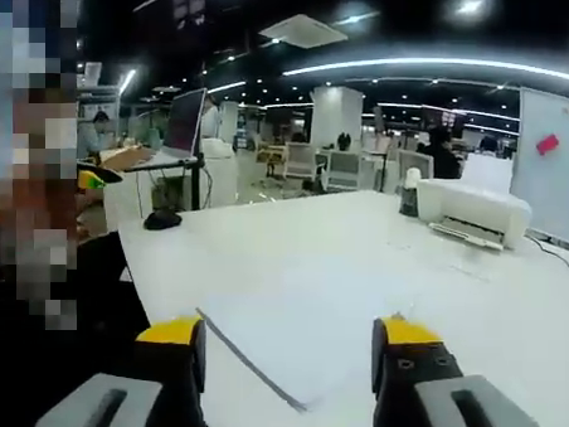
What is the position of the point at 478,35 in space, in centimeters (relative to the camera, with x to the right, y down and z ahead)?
(265.0, -238.5, 223.5)

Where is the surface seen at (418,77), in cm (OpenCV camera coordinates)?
(278.7, -280.4, 446.0)

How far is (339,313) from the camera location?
1.208 feet

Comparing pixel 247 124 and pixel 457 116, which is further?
pixel 247 124

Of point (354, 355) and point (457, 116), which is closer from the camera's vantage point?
point (354, 355)

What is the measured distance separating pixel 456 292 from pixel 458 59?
4.277m

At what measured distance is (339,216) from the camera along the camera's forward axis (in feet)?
2.816

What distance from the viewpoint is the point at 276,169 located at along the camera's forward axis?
15.318 ft

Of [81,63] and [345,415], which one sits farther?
[81,63]

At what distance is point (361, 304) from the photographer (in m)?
0.391

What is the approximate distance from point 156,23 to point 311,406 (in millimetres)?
1241

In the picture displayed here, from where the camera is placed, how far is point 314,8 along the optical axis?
8.619 feet

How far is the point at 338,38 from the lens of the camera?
302.0 cm

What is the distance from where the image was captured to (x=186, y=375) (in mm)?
71

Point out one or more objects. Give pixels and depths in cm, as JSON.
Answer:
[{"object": "printer", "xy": [468, 212], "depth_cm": 72.6}, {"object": "papers", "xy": [300, 338], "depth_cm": 31.4}]

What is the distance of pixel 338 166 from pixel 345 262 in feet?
9.564

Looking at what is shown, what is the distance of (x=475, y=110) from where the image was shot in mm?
4426

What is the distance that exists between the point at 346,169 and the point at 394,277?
9.763ft
